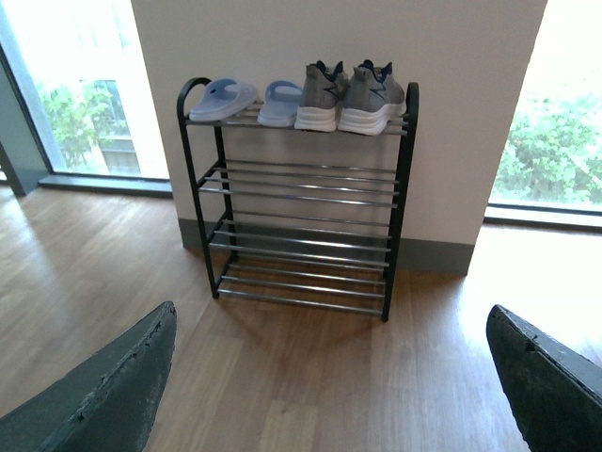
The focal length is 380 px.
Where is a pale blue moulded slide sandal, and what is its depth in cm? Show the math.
Pixel: (227, 96)
Endpoints: (190, 112), (251, 85)
Apparent size = sqrt((251 - 190)**2 + (112 - 85)**2) = 67 px
Actual size ~ 15.5 cm
Depth = focal length * actual size / apparent size = 380 * 15.5 / 67 = 87.9 cm
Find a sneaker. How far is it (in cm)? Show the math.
Pixel: (374, 99)
Endpoints: (367, 134), (382, 68)
Apparent size = sqrt((382 - 367)**2 + (134 - 68)**2) = 68 px
Actual size ~ 13.5 cm
Depth = focal length * actual size / apparent size = 380 * 13.5 / 68 = 75.4 cm
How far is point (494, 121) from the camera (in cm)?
92.5
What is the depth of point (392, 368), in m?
0.87
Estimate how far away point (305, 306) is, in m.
1.04
